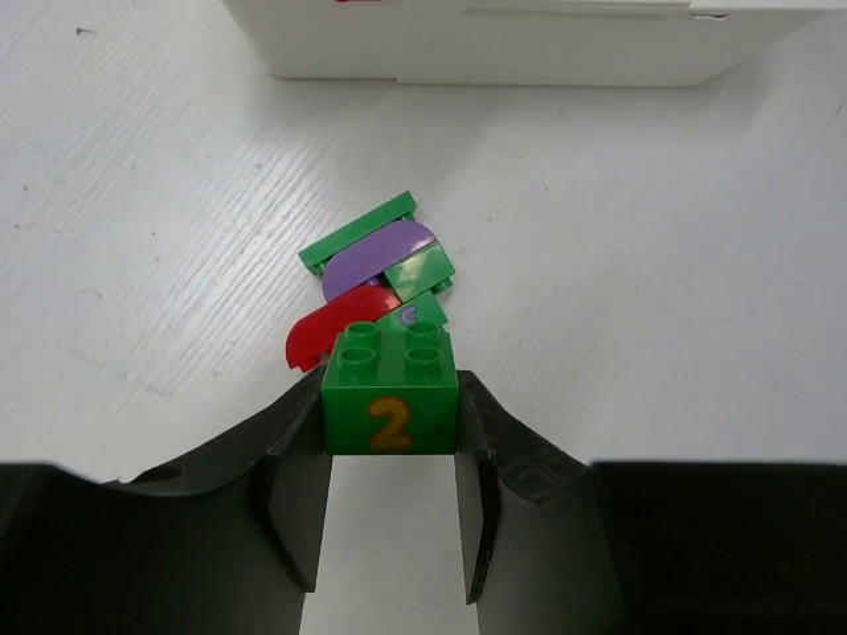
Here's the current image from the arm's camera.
To fit around the green square brick located at column 389, row 390, the fingers should spread 3.1 cm.
Seen from the camera, the green square brick located at column 389, row 390 lies at a depth of 11.8 cm.
